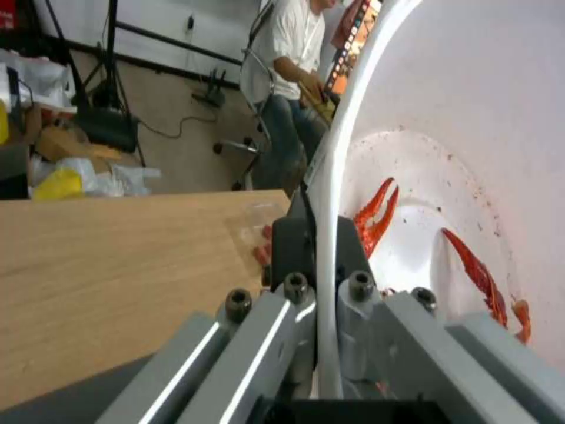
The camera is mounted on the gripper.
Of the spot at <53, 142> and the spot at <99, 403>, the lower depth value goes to the spot at <99, 403>.
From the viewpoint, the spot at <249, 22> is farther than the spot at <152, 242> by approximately 92.6 inches.
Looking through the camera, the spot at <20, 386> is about 13.3 inches away.
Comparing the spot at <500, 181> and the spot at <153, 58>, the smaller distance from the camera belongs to the spot at <500, 181>.
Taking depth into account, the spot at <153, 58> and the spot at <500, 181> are 114.6 inches apart.
